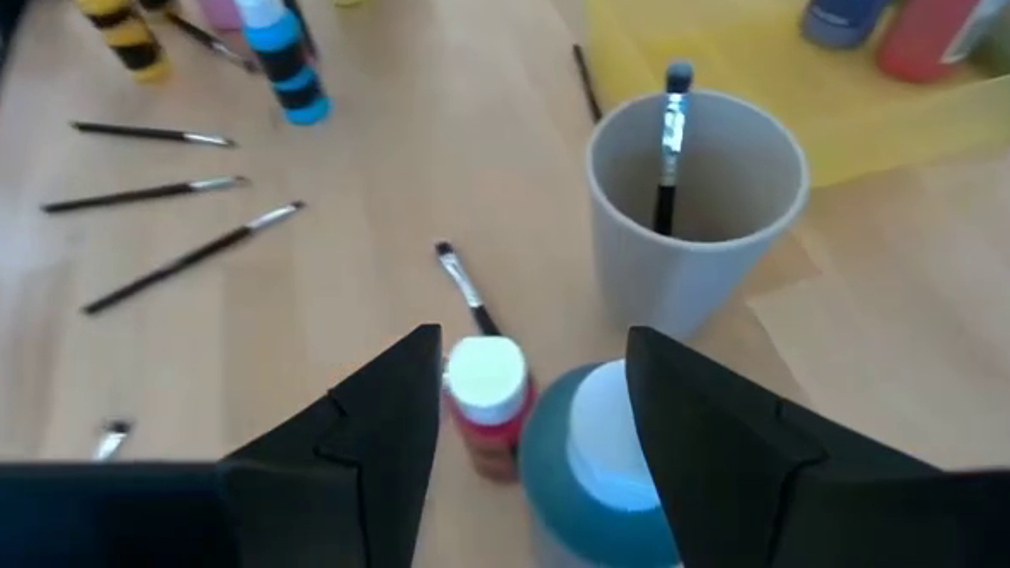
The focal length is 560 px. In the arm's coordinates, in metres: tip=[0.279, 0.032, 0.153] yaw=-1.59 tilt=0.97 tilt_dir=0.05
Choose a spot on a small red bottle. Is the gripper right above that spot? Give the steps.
Small red bottle: pixel (489, 400)
Where the gripper would land: (552, 512)
Error right in the image ≈ -0.018 m
Error up in the image ≈ 0.017 m
Image right, in the arm's axes = (cos(yaw), sin(yaw)) = (cos(-1.59), sin(-1.59)) = (-0.019, -1.000)
Image up, in the arm's axes = (-sin(yaw), cos(yaw)) = (1.000, -0.019)
Move = error right × image right + error up × image up = -0.018 × (-0.019, -1.000) + 0.017 × (1.000, -0.019) = (0.017, 0.018) m
New position = tip + move = (0.279, 0.032) + (0.017, 0.018) = (0.296, 0.050) m
Length of the move = √(0.017² + 0.018²) = 0.025 m
Lined up (within 0.02 m)? 0.025 ≥ 0.02, so no
